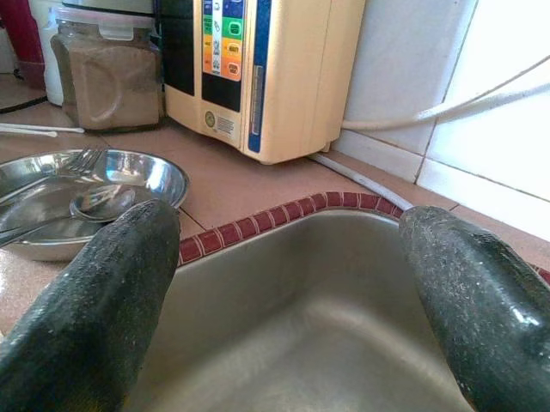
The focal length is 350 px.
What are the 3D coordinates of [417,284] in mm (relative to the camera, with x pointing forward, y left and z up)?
(89, -38, -22)

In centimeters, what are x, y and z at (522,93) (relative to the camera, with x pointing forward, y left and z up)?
(32.2, -23.9, 10.1)

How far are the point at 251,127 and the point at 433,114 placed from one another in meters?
0.20

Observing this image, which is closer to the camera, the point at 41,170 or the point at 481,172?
the point at 41,170

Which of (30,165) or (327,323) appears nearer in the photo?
(30,165)

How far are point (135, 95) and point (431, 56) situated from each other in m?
0.36

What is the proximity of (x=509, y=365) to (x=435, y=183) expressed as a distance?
1.243 ft

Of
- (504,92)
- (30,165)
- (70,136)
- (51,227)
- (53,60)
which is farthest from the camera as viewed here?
(53,60)

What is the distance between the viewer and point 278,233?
32.7 cm

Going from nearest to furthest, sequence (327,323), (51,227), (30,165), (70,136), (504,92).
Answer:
(51,227)
(30,165)
(504,92)
(327,323)
(70,136)

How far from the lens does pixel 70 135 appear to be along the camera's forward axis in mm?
442

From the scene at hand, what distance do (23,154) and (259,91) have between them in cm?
26.9

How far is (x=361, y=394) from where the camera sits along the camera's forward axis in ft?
1.11

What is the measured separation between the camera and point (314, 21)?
33.3cm

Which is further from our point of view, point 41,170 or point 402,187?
point 402,187

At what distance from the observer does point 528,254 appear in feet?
1.01

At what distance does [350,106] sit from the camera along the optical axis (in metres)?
0.46

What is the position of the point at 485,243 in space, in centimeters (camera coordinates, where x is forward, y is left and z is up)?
(6.9, -4.4, -0.9)

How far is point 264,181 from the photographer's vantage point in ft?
1.24

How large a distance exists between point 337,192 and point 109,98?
1.005 feet

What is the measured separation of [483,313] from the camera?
0.06 meters

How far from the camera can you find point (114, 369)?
61 millimetres

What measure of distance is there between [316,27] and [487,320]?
0.34m
